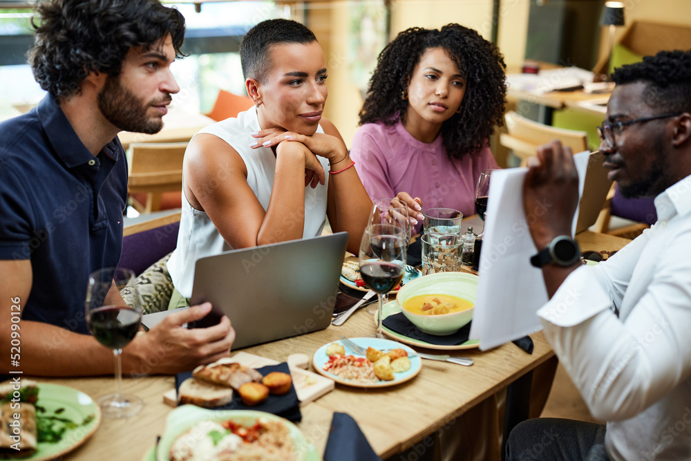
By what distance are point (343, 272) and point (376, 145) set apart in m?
0.89

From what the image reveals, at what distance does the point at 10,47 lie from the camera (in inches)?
155

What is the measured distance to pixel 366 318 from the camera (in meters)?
1.39

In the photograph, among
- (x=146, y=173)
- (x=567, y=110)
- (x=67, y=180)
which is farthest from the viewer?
(x=567, y=110)

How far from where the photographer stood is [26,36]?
3.98 m

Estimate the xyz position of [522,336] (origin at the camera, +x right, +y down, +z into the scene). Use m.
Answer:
(0.35, 0.21, 1.21)

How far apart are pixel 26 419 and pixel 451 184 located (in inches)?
69.7

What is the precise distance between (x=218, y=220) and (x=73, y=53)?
22.9 inches

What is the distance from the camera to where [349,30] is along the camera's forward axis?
605cm

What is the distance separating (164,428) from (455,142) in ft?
5.71

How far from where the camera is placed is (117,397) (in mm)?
1047

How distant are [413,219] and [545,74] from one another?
362cm

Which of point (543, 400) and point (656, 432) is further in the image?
point (543, 400)

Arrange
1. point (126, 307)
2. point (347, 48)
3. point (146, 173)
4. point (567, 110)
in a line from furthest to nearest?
point (347, 48)
point (567, 110)
point (146, 173)
point (126, 307)

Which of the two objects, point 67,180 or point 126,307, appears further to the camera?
point 67,180

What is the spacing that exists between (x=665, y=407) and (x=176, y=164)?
7.74 ft

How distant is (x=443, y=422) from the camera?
1.04 m

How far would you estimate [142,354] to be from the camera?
1.12 metres

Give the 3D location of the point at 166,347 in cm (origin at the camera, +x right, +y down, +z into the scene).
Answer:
(-33, 21, 111)

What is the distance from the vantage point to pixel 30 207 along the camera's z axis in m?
1.19

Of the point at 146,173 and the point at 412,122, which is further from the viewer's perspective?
the point at 146,173

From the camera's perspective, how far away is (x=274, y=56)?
67.6 inches

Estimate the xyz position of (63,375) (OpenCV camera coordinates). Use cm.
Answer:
(-51, 26, 111)
